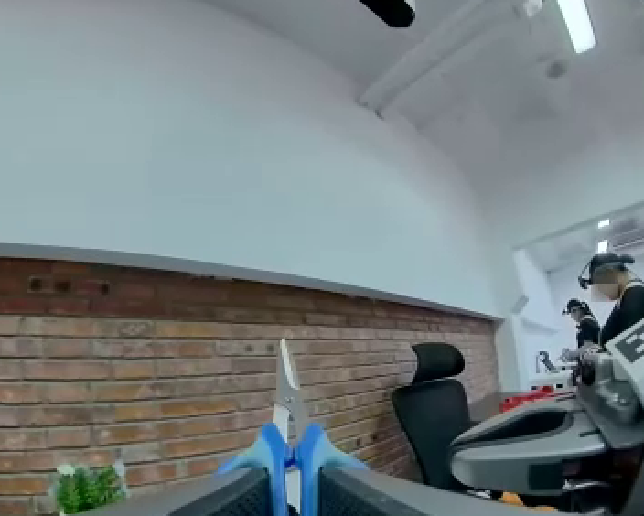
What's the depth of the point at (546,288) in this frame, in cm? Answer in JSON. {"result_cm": 435.8}
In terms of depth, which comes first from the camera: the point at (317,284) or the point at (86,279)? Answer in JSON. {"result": "point at (86,279)"}
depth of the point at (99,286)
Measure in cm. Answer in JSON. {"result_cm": 66.9}
